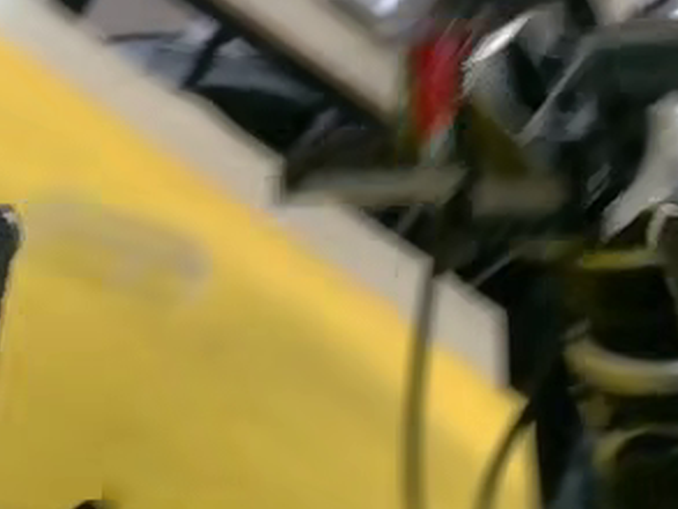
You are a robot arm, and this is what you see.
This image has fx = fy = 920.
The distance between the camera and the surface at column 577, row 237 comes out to 224 millimetres.
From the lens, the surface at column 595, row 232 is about 224 millimetres away.
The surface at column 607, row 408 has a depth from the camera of 341 millimetres.
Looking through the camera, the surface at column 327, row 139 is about 234 millimetres away.
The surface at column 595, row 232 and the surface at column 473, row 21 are 58 millimetres apart.
